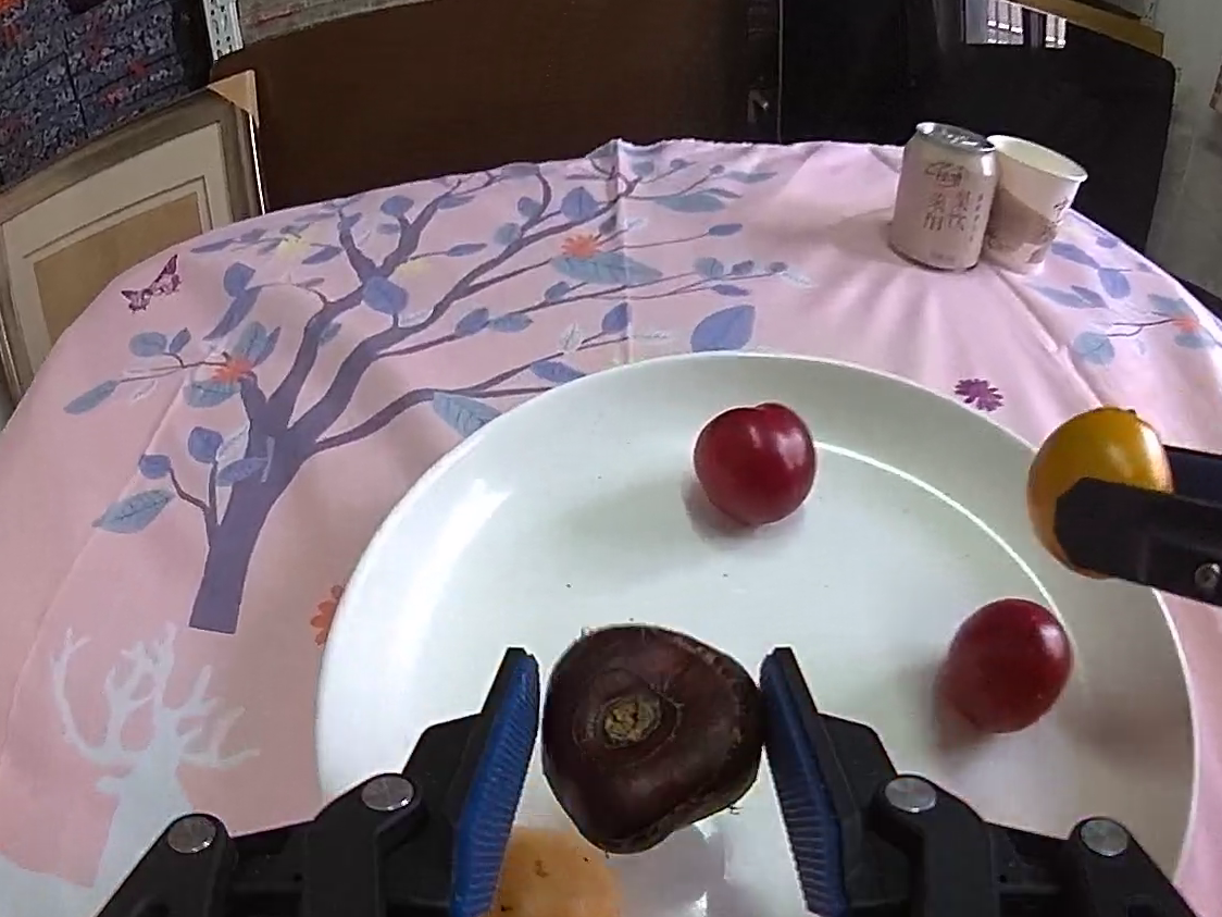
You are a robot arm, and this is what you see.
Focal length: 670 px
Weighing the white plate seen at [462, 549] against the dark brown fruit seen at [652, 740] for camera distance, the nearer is the dark brown fruit.
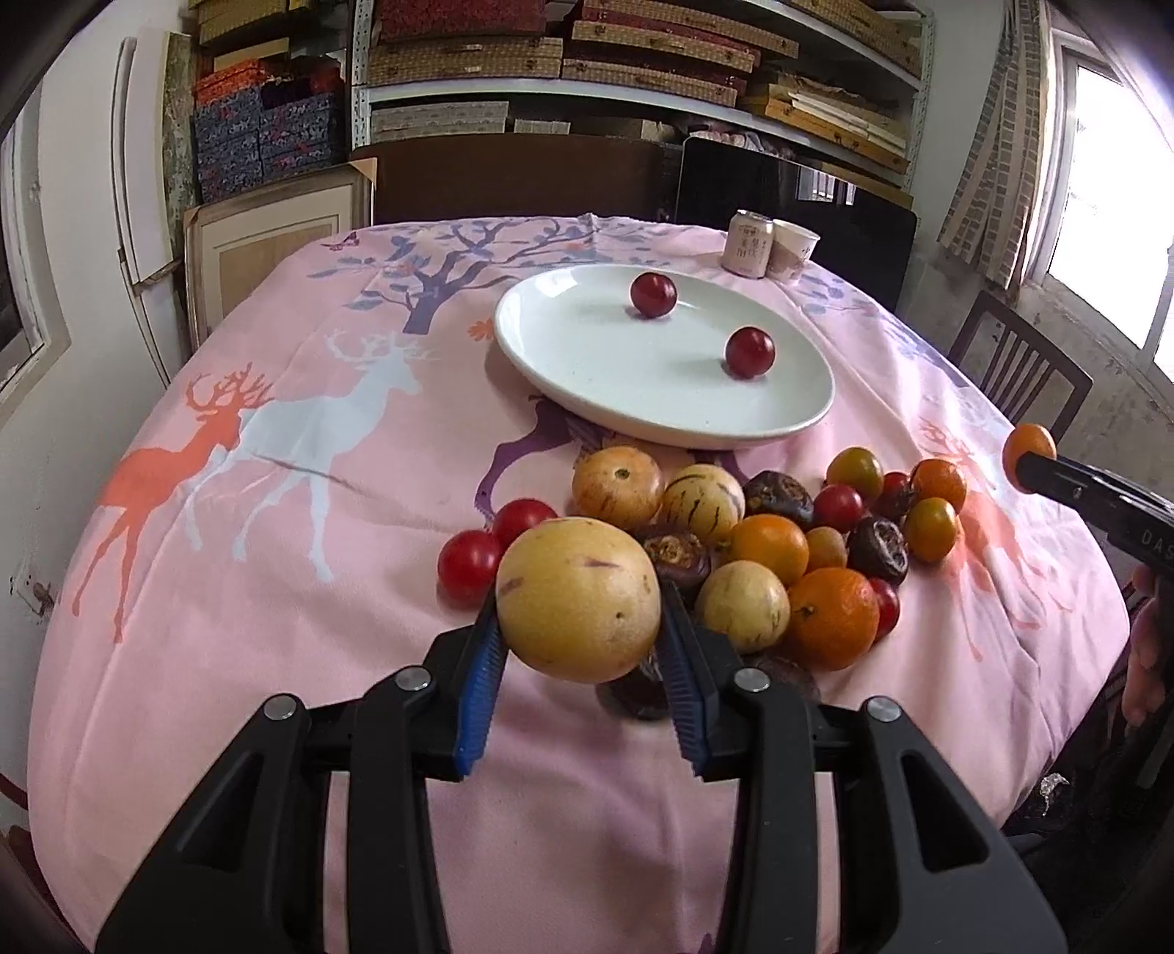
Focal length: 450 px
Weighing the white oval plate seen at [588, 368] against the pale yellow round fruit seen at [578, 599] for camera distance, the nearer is the pale yellow round fruit.
